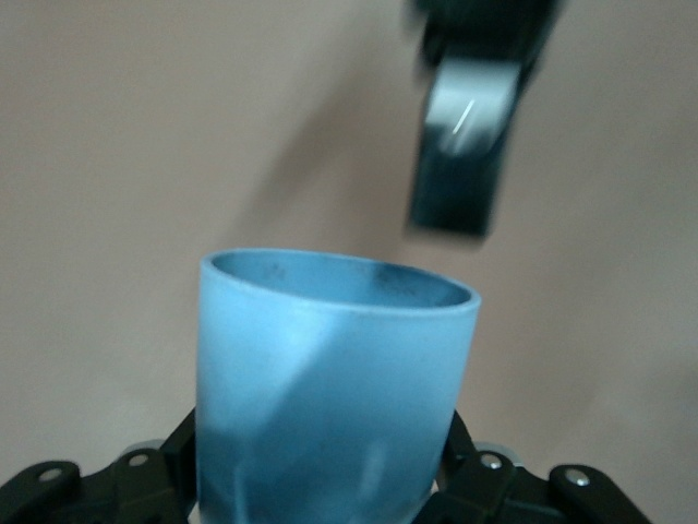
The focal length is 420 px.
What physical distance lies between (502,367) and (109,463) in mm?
458

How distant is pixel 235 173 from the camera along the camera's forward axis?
44.8 cm

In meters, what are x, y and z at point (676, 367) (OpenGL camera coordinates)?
(0.377, -0.117, -0.488)

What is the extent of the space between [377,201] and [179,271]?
22.7cm

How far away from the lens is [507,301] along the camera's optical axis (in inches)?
18.59

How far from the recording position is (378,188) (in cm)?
45.5

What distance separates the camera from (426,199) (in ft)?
0.53

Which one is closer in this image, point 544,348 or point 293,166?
point 293,166

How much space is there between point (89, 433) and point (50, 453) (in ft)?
0.16

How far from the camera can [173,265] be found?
0.46 meters

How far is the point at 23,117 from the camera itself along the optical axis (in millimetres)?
434

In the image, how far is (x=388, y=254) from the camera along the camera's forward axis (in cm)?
46.3

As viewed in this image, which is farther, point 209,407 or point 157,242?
point 157,242

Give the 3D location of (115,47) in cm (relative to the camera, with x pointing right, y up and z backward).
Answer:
(-24.4, 22.5, -43.1)

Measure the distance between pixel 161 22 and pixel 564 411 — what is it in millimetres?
611

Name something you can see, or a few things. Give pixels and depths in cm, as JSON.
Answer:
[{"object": "cup", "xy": [327, 371], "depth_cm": 9.9}]

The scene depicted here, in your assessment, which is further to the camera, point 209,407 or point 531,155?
point 531,155

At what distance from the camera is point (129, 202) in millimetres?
446
